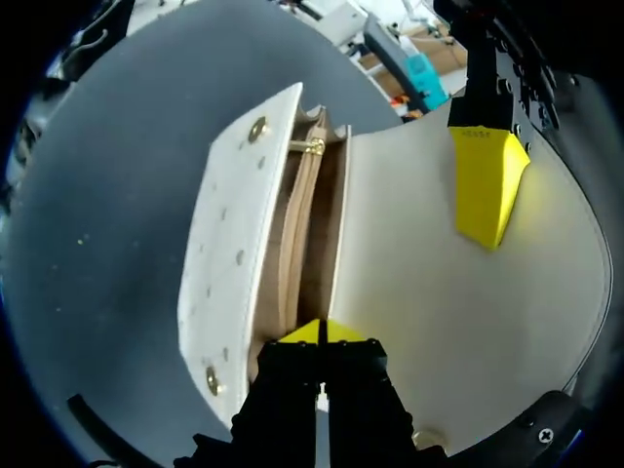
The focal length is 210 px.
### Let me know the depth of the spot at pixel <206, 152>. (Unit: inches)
About 7.1 inches from the camera.

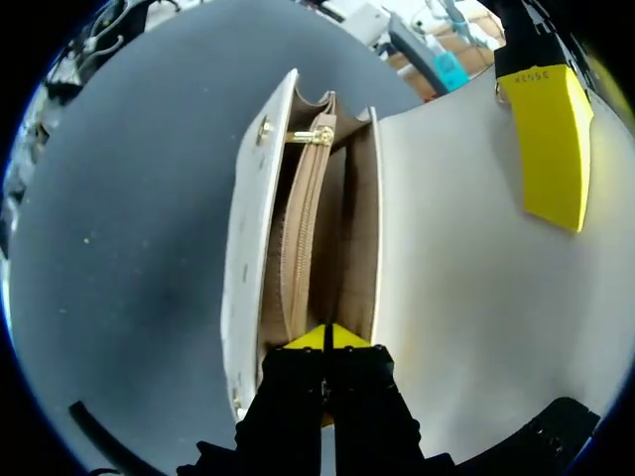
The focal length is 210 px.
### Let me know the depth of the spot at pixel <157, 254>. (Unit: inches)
About 5.1 inches from the camera.

